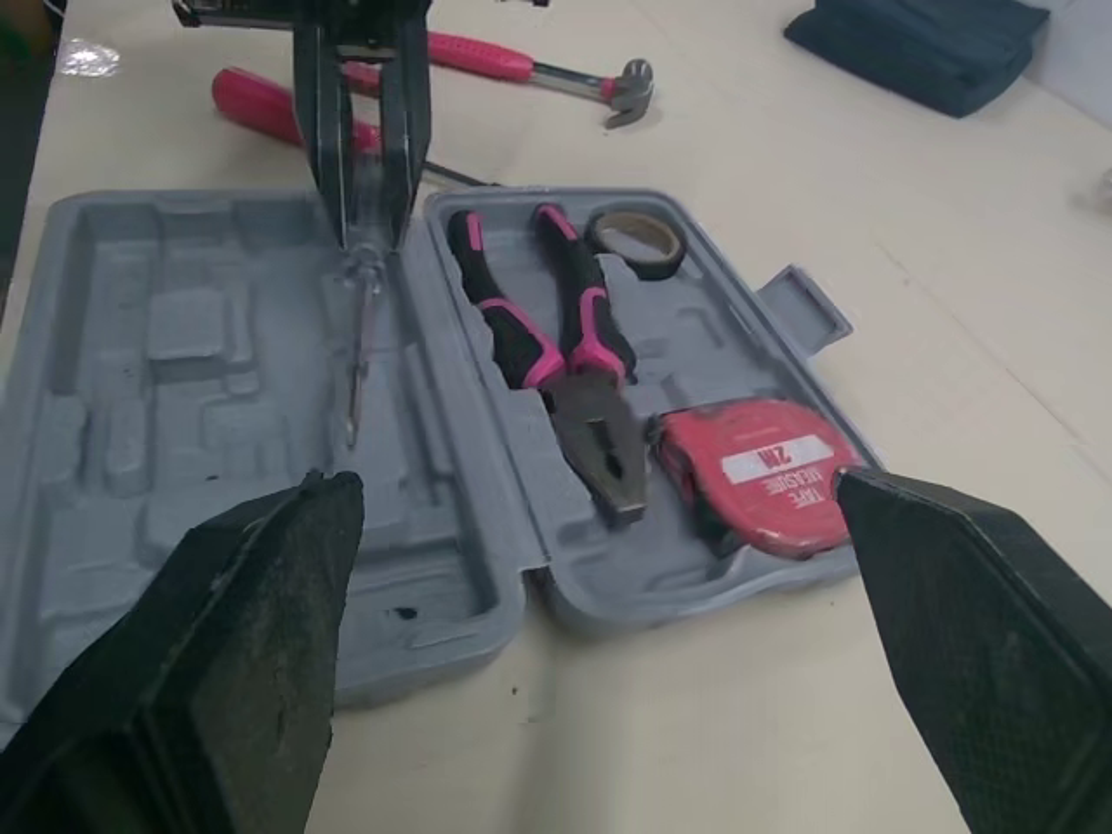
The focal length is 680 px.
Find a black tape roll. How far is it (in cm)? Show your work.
Position in the image: (650, 244)
Endpoints: (597, 216), (679, 265)
Size in the image = sqrt((679 - 597)^2 + (265 - 216)^2) = 96 px
True size: about 4.2 cm
Depth = focal length * true size / size in the image = 680 * 4.2 / 96 = 29.8 cm
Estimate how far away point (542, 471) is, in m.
0.20
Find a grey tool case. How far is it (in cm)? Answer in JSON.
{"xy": [176, 391], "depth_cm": 19.8}
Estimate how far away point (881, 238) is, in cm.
37.9
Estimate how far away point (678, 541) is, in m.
0.20
